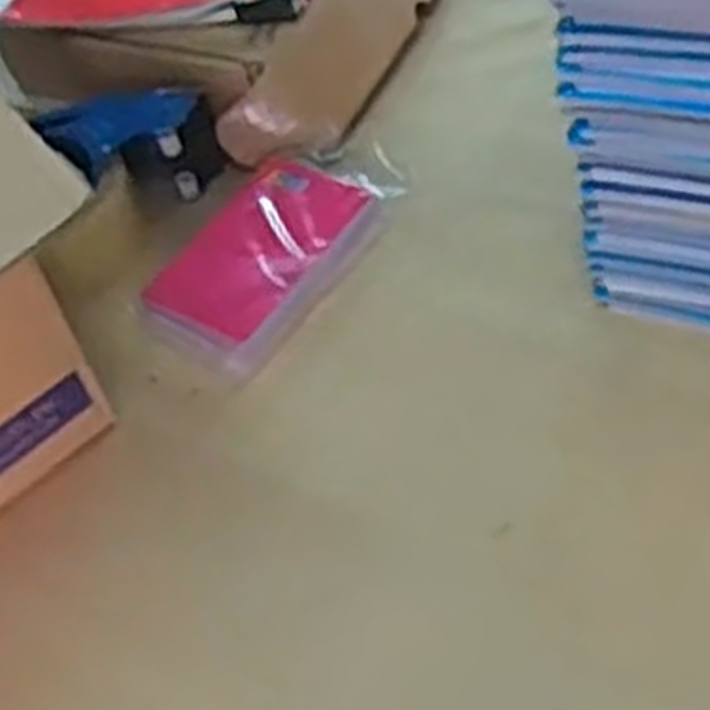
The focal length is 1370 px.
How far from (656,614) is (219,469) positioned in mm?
254

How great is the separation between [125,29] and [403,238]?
241mm

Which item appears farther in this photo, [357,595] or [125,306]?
[125,306]

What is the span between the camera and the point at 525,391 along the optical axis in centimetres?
75.2

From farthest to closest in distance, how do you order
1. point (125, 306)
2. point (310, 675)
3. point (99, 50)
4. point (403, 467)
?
point (99, 50) > point (125, 306) > point (403, 467) > point (310, 675)

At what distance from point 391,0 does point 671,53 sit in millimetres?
370

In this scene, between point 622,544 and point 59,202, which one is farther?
point 622,544

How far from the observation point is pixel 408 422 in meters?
0.75

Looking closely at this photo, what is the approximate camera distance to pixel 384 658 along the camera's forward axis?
2.177 ft

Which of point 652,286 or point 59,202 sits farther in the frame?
point 652,286

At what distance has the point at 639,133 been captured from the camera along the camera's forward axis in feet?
2.19

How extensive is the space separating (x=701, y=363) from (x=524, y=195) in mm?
162

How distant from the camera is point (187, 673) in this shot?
69.3 centimetres

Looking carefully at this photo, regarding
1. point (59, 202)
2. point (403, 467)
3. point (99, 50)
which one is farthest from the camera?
point (99, 50)

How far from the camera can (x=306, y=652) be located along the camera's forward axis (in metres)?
0.68

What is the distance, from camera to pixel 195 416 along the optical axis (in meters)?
0.79

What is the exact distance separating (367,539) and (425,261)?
0.18 meters

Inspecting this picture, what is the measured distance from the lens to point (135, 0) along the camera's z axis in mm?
915

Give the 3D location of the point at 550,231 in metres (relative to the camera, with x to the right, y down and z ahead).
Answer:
(0.117, -0.074, 0.815)

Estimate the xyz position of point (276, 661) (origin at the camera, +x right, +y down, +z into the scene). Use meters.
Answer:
(-0.038, 0.151, 0.680)

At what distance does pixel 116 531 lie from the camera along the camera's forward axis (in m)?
0.76

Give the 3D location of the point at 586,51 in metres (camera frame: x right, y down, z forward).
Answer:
(0.110, -0.144, 0.645)

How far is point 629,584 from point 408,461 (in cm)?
13.9
